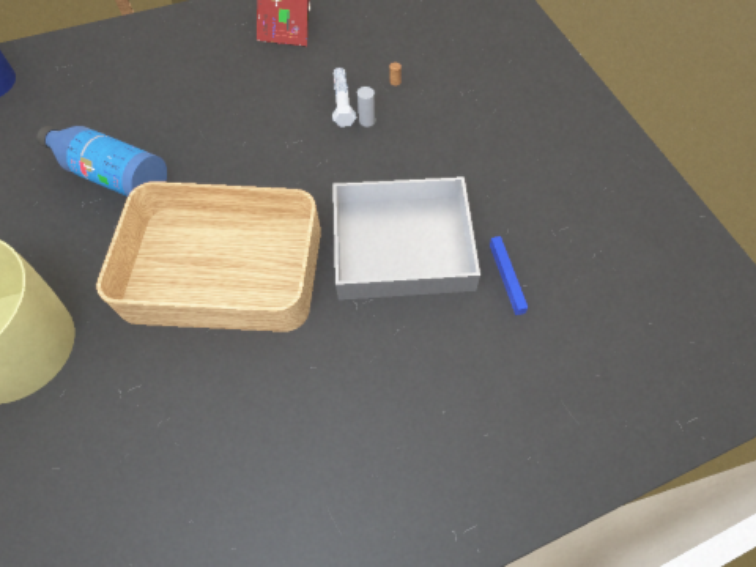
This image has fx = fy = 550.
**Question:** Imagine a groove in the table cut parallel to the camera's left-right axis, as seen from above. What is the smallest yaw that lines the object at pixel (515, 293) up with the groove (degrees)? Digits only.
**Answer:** 78

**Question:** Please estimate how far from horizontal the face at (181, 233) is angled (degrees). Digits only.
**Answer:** 0

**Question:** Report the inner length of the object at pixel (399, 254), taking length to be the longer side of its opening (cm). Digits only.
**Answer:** 17.3

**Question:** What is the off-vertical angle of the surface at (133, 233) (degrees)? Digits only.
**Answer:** 0

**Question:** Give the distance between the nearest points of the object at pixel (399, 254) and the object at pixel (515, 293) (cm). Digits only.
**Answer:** 2.9

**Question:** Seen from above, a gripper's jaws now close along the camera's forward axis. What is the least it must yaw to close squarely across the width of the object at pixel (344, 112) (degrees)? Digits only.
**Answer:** 84

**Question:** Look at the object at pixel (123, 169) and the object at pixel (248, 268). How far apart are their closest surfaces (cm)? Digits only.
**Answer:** 1.5

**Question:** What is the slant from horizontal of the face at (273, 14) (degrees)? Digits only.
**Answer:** 47

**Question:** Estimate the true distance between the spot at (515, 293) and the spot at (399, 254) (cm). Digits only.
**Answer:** 16.5

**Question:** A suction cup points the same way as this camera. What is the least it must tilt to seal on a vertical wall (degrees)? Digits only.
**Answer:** 61

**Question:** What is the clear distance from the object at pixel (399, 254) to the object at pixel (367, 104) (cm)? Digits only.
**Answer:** 14.4

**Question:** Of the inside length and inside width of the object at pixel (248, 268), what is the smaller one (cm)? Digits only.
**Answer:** 16.9

